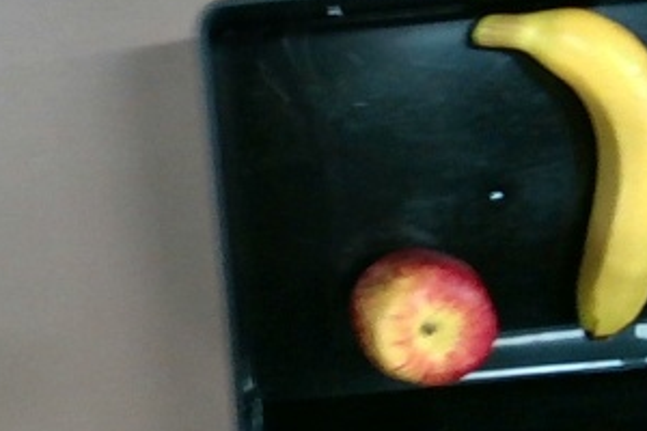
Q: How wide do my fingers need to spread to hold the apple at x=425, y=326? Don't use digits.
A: Seven centimetres.
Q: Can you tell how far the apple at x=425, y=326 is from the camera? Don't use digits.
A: Forty-three centimetres.
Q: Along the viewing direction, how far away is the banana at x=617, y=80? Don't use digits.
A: Forty-three centimetres.
